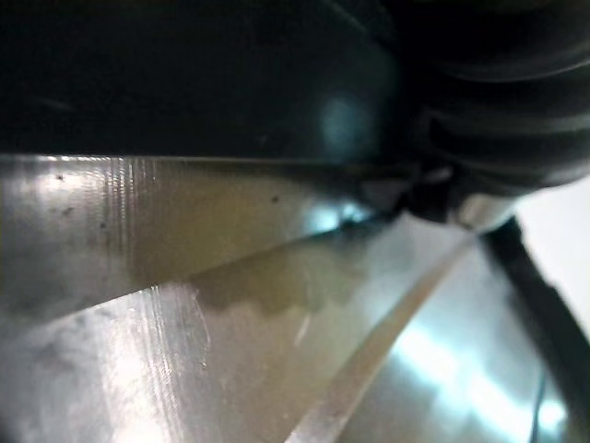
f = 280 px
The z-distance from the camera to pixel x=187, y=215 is 8.3 cm.
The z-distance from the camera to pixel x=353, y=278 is 9.6 cm.
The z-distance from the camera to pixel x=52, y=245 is 6.4 cm.
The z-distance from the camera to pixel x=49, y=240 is 6.3 cm.
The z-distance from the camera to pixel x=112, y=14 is 3.6 cm.
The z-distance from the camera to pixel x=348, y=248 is 9.7 cm.
